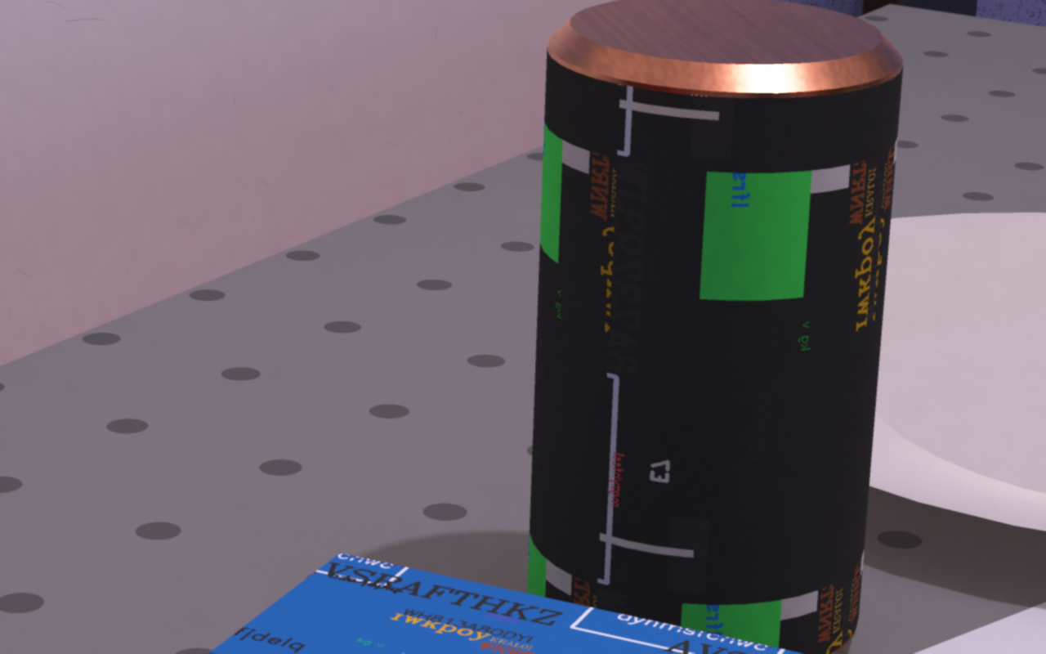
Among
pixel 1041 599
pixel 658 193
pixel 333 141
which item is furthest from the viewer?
pixel 333 141

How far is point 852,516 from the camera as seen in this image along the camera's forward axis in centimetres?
50.9

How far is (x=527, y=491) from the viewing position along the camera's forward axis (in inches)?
23.59

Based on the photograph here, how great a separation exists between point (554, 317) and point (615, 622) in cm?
7.5

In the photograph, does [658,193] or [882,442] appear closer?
[658,193]

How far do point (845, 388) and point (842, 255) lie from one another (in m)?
0.027

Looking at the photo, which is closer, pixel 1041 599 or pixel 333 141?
pixel 1041 599

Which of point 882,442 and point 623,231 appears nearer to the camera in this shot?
point 623,231

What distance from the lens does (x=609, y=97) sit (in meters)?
0.475

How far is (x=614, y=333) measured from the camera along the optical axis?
0.487 metres

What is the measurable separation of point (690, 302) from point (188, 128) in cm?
40.8

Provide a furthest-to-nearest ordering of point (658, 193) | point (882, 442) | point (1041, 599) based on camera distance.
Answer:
point (882, 442), point (1041, 599), point (658, 193)

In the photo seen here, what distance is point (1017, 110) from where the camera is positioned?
94.7cm

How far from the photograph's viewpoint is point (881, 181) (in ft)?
1.602

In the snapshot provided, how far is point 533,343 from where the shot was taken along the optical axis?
0.694 meters

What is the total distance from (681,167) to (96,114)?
0.381 meters

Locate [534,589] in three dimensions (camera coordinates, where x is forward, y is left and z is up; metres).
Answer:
(0.523, -0.002, -0.051)

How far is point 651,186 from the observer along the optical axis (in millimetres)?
475

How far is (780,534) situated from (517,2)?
1.814 feet

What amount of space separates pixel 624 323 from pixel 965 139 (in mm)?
446

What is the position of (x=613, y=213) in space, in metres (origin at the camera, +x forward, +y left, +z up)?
(0.480, -0.016, 0.020)

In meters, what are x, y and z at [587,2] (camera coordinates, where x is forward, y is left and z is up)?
(1.069, -0.026, 0.130)

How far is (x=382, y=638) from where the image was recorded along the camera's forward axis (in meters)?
0.437
